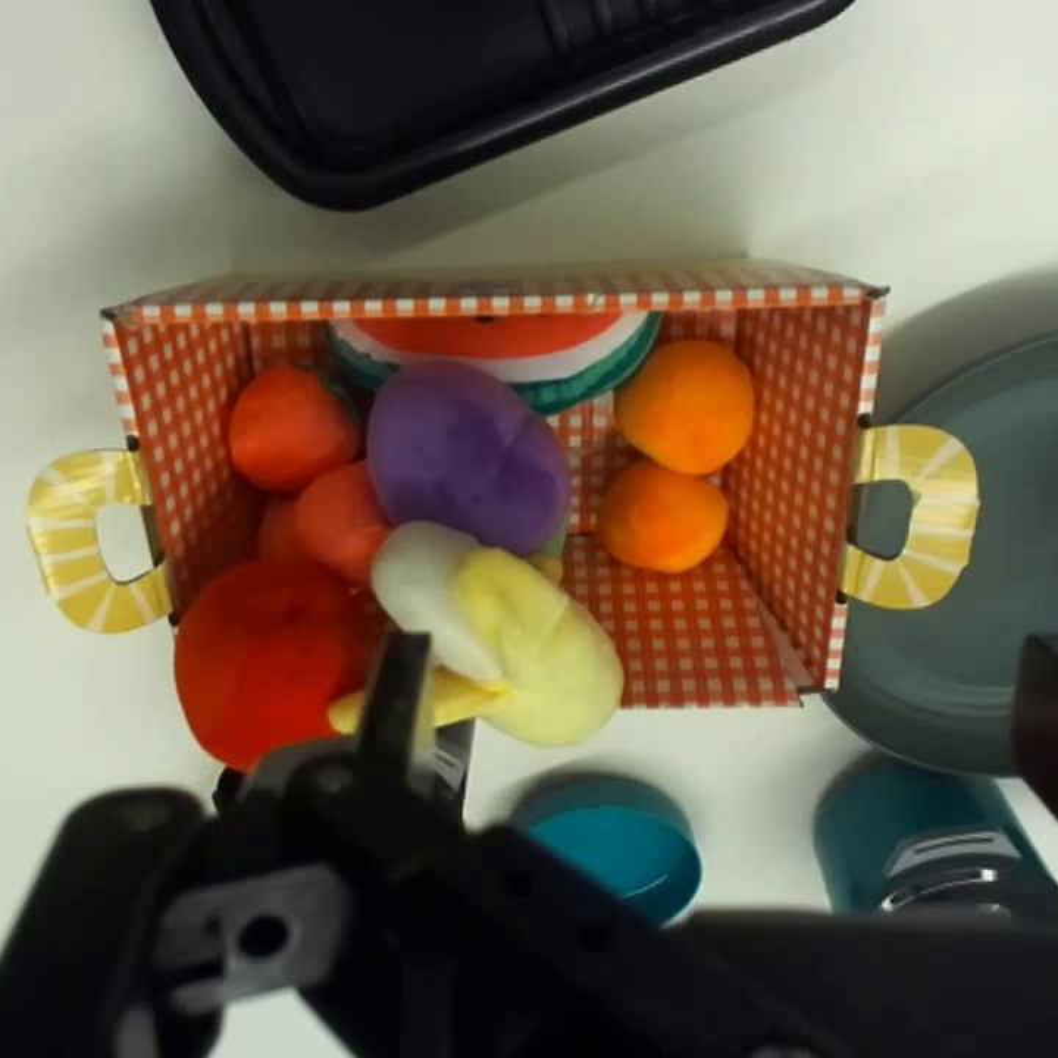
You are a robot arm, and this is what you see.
far object the large red toy at (266,656) vs the teal pot at (895,838): The teal pot
depth to the pale yellow toy at (542,656): 36.9 cm
depth reading for the grey plate at (1004,484): 50.0 cm
depth of the smaller red toy at (290,429): 42.2 cm
Distance (the pale yellow toy at (542,656), the red-and-white checked basket at (805,425)): 14.1 cm
distance from the smaller red toy at (290,429) to the grey plate at (1004,484): 32.5 cm
the smaller red toy at (290,429) real width: 5.0 cm
